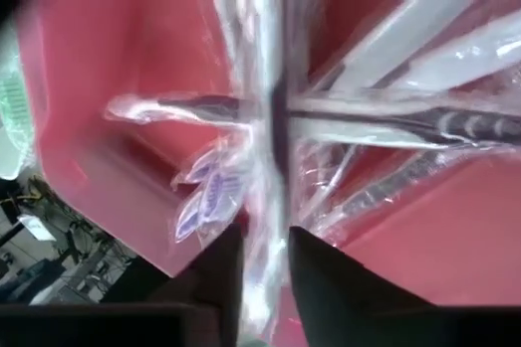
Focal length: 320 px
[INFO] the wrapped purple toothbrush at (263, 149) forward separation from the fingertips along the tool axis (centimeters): 2.1
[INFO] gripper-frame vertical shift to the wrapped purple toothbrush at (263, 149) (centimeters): up: 2.5
